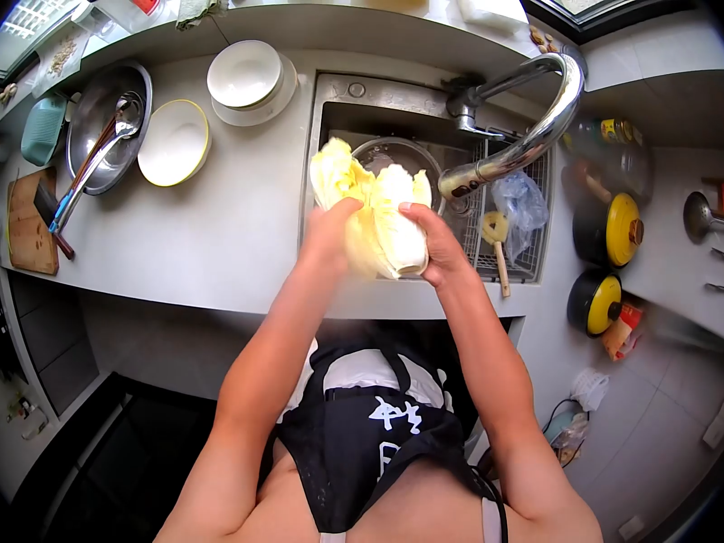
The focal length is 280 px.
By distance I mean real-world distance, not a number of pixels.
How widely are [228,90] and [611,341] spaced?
4.225 ft

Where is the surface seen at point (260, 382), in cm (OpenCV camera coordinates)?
(-12.0, 13.3, 29.7)

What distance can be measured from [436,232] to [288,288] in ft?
0.642

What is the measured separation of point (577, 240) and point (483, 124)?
440 mm

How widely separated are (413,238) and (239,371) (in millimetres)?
278

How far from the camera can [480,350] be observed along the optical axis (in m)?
0.326

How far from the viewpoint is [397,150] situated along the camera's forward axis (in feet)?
2.390

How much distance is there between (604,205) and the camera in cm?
48.4

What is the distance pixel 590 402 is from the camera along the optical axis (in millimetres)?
758

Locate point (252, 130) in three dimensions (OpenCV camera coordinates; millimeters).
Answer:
(-224, -288, 489)

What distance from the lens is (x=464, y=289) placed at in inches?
13.68

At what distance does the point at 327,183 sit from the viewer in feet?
1.195

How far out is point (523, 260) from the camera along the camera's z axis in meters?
0.716

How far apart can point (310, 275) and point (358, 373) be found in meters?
0.217

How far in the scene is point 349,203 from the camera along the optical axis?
36.5 cm

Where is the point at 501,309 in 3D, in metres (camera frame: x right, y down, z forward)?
(0.376, 0.105, 0.680)

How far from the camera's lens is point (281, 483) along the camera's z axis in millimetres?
221

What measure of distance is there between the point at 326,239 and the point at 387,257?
9.3 cm
